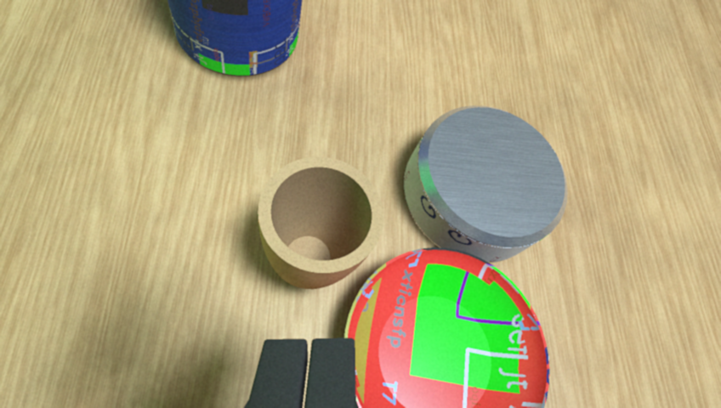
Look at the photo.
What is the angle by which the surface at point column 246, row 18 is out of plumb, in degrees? about 0 degrees
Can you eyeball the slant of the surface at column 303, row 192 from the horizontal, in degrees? about 85 degrees
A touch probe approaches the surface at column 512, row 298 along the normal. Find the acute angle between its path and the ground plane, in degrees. about 35 degrees
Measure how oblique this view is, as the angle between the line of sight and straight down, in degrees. about 27 degrees
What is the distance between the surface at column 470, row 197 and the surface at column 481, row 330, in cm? about 6.8 cm
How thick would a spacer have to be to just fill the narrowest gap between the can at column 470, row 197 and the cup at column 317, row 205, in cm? about 4.0 cm
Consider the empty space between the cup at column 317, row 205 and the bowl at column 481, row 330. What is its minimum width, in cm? about 0.9 cm
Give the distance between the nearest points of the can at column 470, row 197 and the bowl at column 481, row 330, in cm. about 0.5 cm
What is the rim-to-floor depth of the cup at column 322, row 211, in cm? about 6.0 cm
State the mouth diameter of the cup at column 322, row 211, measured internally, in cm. about 4.0 cm
